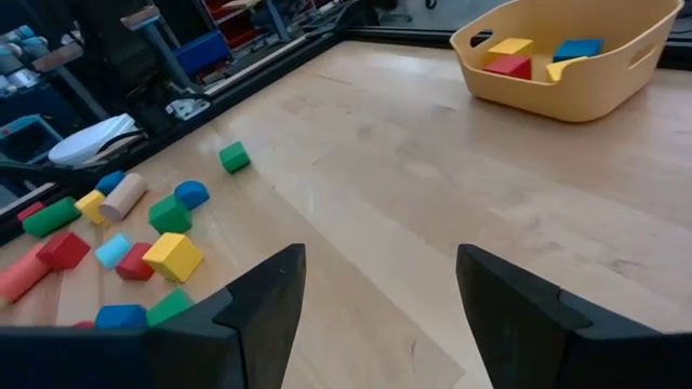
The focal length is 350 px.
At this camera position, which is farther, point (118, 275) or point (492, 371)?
point (118, 275)

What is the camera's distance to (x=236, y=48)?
3.504 meters

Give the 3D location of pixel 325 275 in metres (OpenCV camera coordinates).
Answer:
(-0.015, 0.057, 0.253)

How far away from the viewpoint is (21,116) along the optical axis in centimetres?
197.0

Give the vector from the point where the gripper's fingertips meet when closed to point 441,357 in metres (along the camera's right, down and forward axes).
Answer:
(0.039, 0.066, 0.074)

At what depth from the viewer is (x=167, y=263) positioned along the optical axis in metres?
0.291

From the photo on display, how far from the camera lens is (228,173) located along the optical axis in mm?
426

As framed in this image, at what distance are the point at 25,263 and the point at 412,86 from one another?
0.482 metres

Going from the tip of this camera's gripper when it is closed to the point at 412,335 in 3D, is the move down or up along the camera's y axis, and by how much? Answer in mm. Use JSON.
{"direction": "down", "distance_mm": 60}

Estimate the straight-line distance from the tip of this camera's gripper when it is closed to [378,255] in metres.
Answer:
0.143

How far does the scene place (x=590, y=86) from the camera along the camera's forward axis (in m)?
0.251

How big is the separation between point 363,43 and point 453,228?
0.479m

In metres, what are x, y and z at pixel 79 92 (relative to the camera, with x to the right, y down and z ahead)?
(-1.589, -0.614, 2.068)

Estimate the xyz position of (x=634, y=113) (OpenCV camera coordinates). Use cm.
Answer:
(21.7, -6.2, 26.4)

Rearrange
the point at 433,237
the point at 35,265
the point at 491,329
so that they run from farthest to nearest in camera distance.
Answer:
the point at 35,265 → the point at 433,237 → the point at 491,329

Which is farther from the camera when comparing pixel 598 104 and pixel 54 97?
pixel 54 97

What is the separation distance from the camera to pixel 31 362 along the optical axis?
0.123 feet

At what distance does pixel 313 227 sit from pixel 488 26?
0.269 m

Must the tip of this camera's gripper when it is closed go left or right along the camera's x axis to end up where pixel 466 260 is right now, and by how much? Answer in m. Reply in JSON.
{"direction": "right", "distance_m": 0.023}

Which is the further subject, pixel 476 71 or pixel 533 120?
pixel 476 71

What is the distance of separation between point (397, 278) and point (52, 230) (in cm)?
50.7

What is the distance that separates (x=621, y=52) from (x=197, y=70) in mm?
3621

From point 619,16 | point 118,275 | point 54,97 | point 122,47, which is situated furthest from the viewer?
point 54,97

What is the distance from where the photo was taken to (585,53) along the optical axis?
290 millimetres

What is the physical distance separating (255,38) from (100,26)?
339.1 centimetres

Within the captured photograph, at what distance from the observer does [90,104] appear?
6.932ft

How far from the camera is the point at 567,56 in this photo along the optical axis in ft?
0.964
